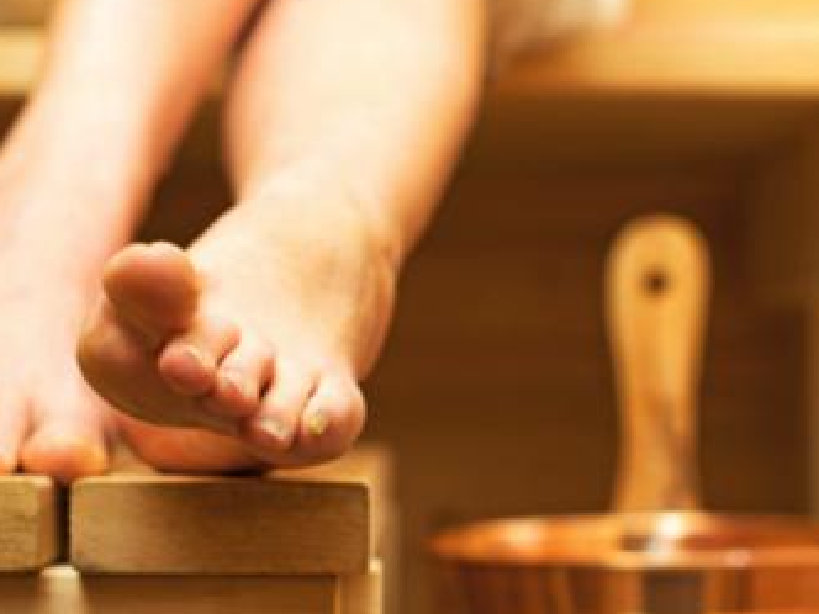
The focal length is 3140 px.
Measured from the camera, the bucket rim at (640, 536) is 1.7 m away.
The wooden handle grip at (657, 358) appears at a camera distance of 1.7 m.
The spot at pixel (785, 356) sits 2.4 m from the camera.
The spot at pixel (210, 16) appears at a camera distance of 1.6 m.
